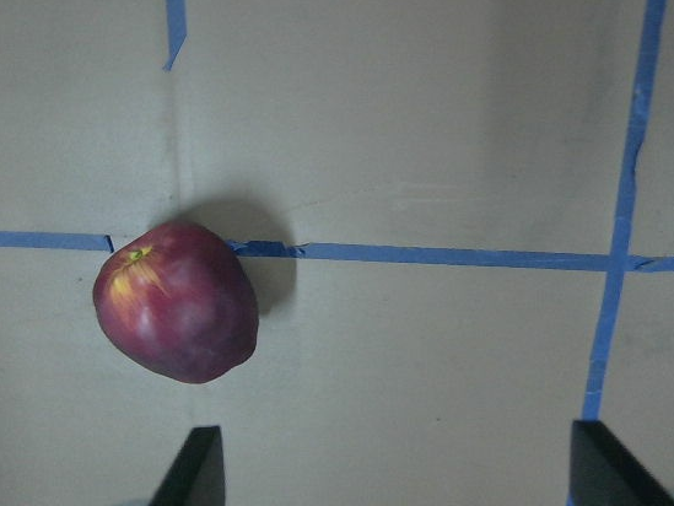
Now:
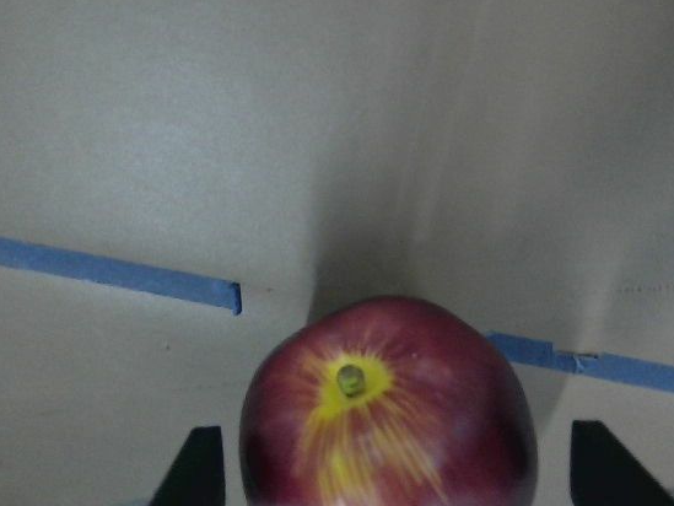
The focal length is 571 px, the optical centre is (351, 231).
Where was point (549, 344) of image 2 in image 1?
[280, 242]
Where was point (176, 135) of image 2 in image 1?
[61, 161]
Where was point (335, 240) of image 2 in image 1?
[152, 202]
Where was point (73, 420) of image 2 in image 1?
[39, 334]
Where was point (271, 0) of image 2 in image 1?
[91, 87]
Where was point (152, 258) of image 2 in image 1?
[63, 228]
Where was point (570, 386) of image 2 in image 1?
[299, 265]
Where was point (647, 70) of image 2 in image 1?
[276, 89]
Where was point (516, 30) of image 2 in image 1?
[208, 81]
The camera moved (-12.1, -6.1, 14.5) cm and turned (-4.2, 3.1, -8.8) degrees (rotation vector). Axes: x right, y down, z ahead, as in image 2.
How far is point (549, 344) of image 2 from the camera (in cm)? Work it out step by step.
Same point in image 1: (280, 242)
Lens distortion: small
Without the rotation = (280, 242) rotated by (4.2, -3.1, 8.8) degrees = (251, 187)
Disparity in x = 251 - 549 = -298 px
Pixels from centre = 251 - 351 = -100 px
Depth = (focal length * move right - pixels from centre * move ahead) / disparity = (571 * (-12.1) - (-100) * 14.5) / (-298) = (-6909.1 - (-1450)) / (-298) = -5459.1 / (-298) = 18.3 cm
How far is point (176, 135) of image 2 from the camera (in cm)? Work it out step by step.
Same point in image 1: (61, 161)
Lens distortion: small
Without the rotation = (61, 161) rotated by (4.2, -3.1, 8.8) degrees = (35, 67)
Disparity in x = 35 - 176 = -141 px
Pixels from centre = 35 - 351 = -316 px
Depth = (focal length * move right - pixels from centre * move ahead) / disparity = (571 * (-12.1) - (-316) * 14.5) / (-141) = (-6909.1 - (-4582)) / (-141) = -2327.1 / (-141) = 16.5 cm
